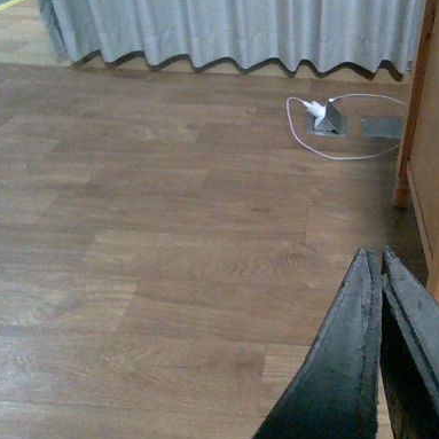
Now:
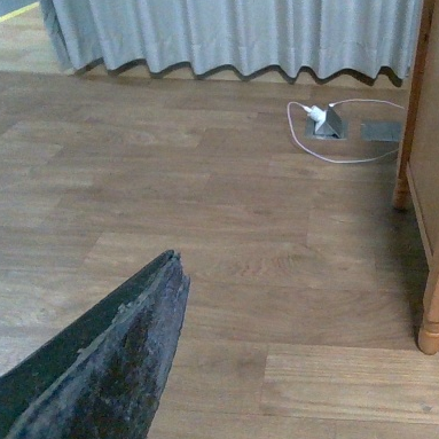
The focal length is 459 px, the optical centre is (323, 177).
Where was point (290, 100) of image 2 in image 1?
[289, 94]
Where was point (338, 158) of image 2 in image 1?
[337, 155]
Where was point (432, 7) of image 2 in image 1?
[435, 7]
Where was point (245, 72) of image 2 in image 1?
[245, 65]
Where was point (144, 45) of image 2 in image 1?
[143, 37]
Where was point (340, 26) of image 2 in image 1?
[341, 20]
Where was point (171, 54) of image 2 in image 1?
[169, 46]
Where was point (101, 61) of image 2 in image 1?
[98, 53]
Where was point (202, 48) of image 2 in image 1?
[201, 41]
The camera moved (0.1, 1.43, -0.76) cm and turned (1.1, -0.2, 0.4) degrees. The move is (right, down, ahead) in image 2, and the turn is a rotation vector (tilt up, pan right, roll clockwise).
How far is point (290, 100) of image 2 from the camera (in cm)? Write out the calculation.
Same point in image 1: (289, 94)
Lens distortion: small
Without the rotation = (289, 94) rotated by (-1.1, 0.2, -0.4) degrees = (290, 103)
Parallax in y = 103 − 100 = 3 px, too small to triangulate
Depth by eye ≈ 145.4 cm
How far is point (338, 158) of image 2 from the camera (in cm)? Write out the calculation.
Same point in image 1: (337, 155)
Lens distortion: small
Without the rotation = (337, 155) rotated by (-1.1, 0.2, -0.4) degrees = (338, 164)
Parallax in y = 164 − 158 = 6 px, too small to triangulate
Depth by eye ≈ 117.0 cm
